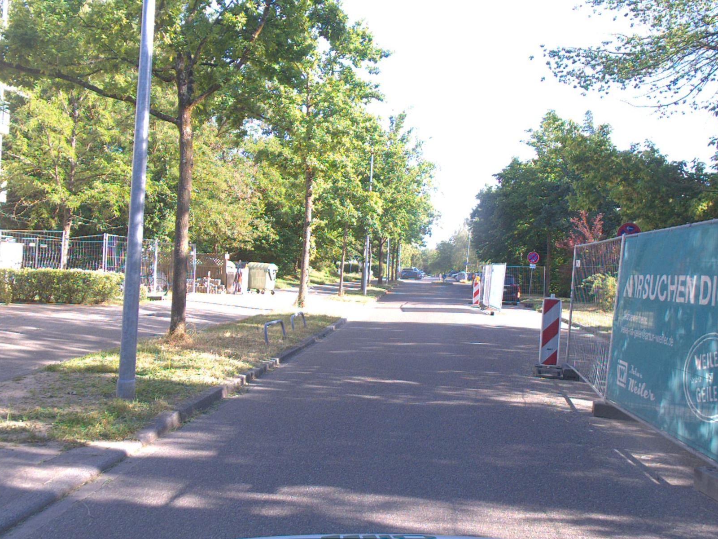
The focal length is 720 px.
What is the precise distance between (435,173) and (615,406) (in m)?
64.4

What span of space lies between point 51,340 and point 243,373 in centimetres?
423

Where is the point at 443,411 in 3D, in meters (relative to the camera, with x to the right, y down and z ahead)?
(0.94, 1.50, 8.12)

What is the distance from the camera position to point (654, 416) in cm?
697

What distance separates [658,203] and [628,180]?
1.22m

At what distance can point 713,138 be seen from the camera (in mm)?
16306

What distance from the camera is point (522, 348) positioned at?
15.3 metres

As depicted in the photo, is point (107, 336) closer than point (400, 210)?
Yes

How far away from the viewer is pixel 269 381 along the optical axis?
1017 centimetres

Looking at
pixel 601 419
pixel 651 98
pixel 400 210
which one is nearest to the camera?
pixel 601 419

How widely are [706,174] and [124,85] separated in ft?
42.1

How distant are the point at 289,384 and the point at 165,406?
2718mm

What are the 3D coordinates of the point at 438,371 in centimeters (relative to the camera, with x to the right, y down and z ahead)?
(124, 152, 1141)

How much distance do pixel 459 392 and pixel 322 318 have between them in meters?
12.4

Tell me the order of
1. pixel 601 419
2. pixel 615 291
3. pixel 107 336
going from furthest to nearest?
pixel 107 336
pixel 615 291
pixel 601 419

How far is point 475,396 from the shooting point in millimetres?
9188

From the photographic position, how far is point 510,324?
23.0 meters

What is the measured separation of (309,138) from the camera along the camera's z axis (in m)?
24.7

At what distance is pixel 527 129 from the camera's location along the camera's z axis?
5078 centimetres

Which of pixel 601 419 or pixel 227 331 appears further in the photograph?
pixel 227 331

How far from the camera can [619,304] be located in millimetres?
8437

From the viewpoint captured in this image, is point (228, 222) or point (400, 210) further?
point (400, 210)

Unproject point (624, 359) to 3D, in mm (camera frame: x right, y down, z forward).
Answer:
(2847, 920, 7863)
